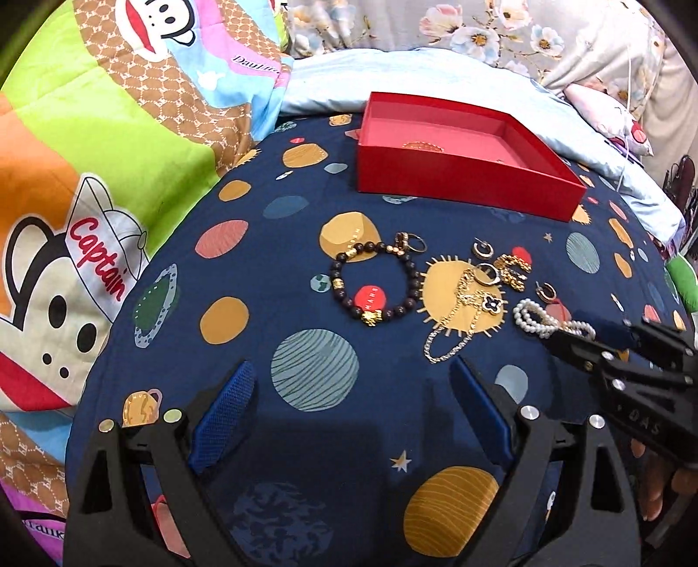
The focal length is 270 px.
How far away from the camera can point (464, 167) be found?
7.82 inches

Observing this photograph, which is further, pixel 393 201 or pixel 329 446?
pixel 393 201

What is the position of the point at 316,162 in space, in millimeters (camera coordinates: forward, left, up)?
(283, 37, 138)

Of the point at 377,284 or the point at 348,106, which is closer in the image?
the point at 377,284

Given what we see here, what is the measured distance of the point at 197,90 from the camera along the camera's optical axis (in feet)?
0.96

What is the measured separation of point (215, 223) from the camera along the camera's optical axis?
22.2 centimetres

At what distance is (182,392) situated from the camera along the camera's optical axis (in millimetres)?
129

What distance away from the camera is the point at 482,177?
0.668ft

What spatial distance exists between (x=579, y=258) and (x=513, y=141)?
248 mm

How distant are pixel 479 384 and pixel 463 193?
0.19 meters

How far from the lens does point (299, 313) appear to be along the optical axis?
163 mm

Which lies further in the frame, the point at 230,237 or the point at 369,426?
the point at 230,237

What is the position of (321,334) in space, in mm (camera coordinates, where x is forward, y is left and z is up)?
(154, 16, -30)

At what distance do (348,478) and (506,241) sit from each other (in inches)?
8.28

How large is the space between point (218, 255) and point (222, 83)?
1.209 ft

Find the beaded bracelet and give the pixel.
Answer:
[375, 284]

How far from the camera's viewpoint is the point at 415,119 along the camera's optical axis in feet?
1.20

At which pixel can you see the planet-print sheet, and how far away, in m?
[183, 244], 0.206 m

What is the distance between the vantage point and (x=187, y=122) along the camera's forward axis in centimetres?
25.1
